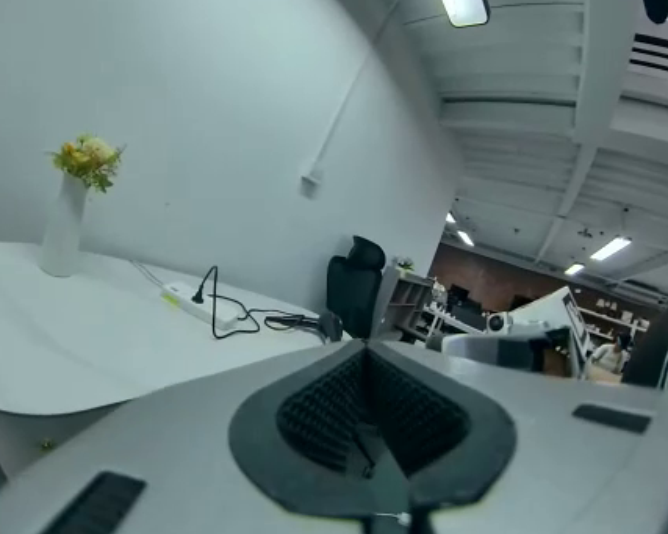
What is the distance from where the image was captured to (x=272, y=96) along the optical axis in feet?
2.710

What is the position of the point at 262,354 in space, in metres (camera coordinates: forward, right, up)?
(0.598, -0.184, -0.225)

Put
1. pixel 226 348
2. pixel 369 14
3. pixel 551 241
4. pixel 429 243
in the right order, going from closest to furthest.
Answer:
pixel 226 348 < pixel 369 14 < pixel 429 243 < pixel 551 241

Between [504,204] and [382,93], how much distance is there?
2.716 m

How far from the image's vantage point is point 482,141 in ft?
6.561

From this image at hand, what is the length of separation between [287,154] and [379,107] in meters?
0.723

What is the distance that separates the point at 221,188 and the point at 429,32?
1.683 metres

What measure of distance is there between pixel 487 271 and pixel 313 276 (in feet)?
15.745

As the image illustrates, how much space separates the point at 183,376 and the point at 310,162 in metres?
0.994

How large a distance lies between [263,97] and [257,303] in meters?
0.824

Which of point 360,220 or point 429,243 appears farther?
point 429,243

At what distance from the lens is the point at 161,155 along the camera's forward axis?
0.674 m

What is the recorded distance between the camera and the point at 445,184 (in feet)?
7.231

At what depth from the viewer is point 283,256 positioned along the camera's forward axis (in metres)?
1.185

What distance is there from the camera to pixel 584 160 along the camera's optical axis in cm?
120.7

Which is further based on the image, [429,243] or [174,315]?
[429,243]

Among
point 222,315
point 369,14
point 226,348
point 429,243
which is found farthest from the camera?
point 429,243

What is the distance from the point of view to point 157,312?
554 millimetres

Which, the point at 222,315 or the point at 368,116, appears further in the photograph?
the point at 368,116

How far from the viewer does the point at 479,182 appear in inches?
115.10

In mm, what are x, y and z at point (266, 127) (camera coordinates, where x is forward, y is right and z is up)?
(872, -298, 569)

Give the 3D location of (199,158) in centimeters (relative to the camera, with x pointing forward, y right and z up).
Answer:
(76.3, -50.6, 37.5)

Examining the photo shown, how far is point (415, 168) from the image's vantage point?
1716mm
